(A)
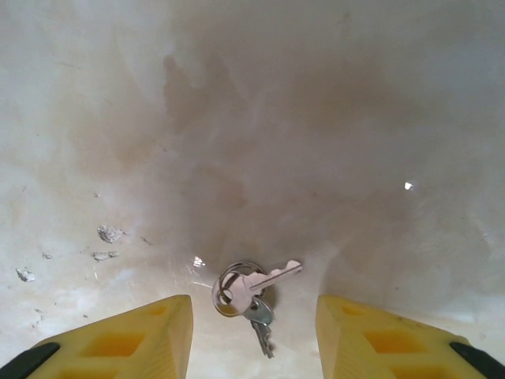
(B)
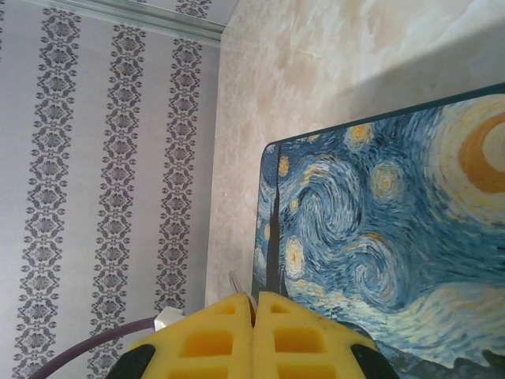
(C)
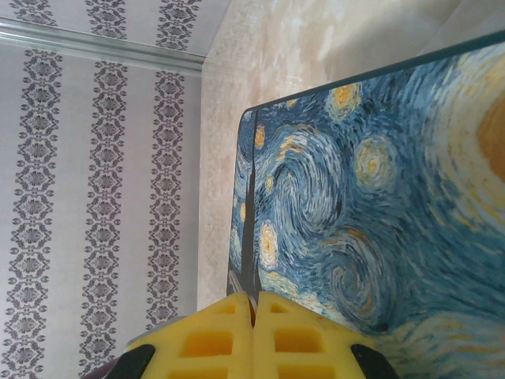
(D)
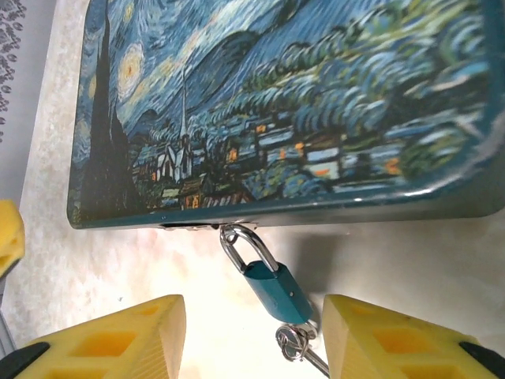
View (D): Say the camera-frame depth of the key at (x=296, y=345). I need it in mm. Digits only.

138

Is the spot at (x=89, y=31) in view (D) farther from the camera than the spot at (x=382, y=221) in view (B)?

Yep.

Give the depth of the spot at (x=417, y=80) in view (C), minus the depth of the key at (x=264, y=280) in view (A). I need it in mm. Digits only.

-30

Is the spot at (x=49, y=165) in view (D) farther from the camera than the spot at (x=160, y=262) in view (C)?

Nope.

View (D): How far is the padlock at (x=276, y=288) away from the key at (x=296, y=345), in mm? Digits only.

38

